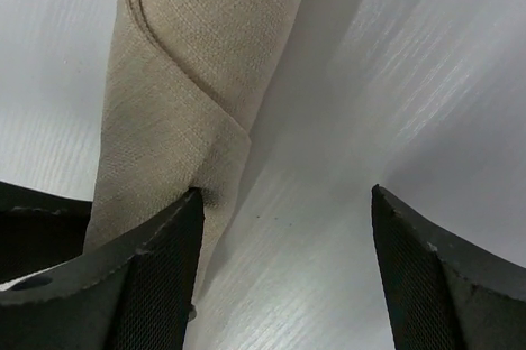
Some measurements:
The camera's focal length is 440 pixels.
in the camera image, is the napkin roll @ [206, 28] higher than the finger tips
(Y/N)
Y.
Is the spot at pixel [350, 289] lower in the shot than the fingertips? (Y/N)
Y.
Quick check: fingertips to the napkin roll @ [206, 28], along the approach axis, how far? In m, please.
Projected onto the approach axis, the distance from the fingertips to the napkin roll @ [206, 28] comes to 0.020 m.
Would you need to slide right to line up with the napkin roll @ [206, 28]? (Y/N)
N
